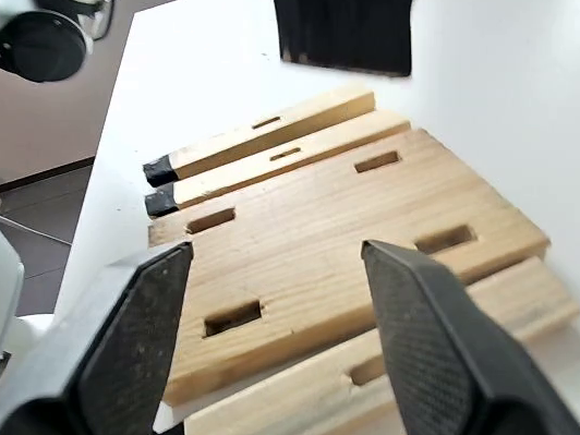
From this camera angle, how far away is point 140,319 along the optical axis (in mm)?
66

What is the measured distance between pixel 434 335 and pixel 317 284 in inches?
4.99

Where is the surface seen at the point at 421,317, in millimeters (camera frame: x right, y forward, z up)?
(26, 65, -20)

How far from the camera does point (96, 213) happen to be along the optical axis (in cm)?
32.5

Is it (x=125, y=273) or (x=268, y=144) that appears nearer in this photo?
(x=125, y=273)

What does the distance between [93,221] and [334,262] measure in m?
0.247

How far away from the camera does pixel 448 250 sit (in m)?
0.189

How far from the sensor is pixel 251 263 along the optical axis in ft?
0.668

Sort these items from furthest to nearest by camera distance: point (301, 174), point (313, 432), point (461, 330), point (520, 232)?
point (301, 174) → point (520, 232) → point (313, 432) → point (461, 330)

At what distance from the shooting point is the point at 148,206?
0.271m

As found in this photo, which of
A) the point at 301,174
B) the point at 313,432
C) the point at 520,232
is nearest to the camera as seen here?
the point at 313,432

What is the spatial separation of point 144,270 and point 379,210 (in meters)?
0.170

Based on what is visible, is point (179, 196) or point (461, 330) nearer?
point (461, 330)

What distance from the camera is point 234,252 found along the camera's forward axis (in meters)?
0.213

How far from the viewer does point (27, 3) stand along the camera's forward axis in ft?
0.865

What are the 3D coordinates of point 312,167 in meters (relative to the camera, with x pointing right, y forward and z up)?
(0.017, 0.258, 0.039)

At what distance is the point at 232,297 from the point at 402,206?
0.121 meters

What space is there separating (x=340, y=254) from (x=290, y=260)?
30 millimetres

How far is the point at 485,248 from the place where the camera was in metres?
0.184

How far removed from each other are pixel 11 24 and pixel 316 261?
0.996ft

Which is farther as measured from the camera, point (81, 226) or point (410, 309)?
point (81, 226)

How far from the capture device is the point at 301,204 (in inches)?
9.09

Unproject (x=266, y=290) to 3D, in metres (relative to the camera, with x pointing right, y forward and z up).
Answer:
(-0.013, 0.188, -0.042)
